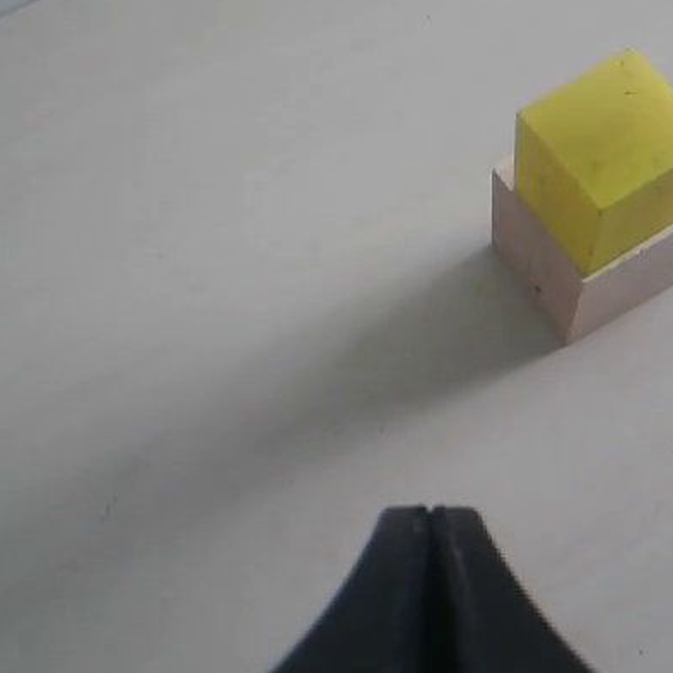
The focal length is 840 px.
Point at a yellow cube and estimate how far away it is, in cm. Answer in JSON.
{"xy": [612, 149], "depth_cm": 34.8}
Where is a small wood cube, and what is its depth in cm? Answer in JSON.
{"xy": [578, 303], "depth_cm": 41.4}
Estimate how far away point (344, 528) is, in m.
0.432
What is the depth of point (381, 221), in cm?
49.8
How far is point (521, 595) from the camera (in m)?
0.092
